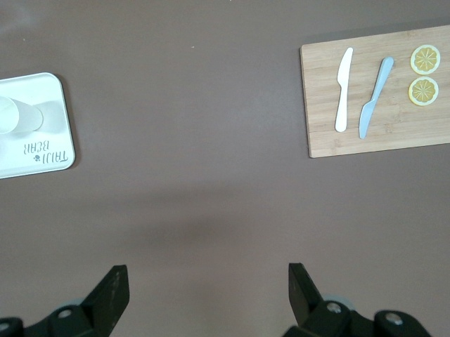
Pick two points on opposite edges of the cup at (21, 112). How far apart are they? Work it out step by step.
Real size: about 6.2 cm
Edge pixels: (21, 102), (21, 131)
Size in pixels = 131 - 102 = 29 px
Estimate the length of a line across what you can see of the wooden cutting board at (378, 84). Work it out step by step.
Real size: about 23.8 cm
Edge pixels: (373, 35), (386, 149)
Size in pixels = sqrt((386 - 373)^2 + (149 - 35)^2) = 115 px
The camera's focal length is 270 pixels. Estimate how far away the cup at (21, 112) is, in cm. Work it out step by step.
Depth = focal length * real size / size in pixels = 270 * 6.2 / 29 = 57.7 cm
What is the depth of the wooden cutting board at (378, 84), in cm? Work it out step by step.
Depth = focal length * real size / size in pixels = 270 * 23.8 / 115 = 55.9 cm
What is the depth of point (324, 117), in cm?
57.6
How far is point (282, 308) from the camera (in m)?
0.639
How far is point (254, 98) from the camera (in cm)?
59.3
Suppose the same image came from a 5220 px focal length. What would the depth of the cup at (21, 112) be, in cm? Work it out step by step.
Depth = focal length * real size / size in pixels = 5220 * 6.2 / 29 = 1116.0 cm
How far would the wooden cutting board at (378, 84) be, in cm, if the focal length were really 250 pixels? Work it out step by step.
Depth = focal length * real size / size in pixels = 250 * 23.8 / 115 = 51.7 cm
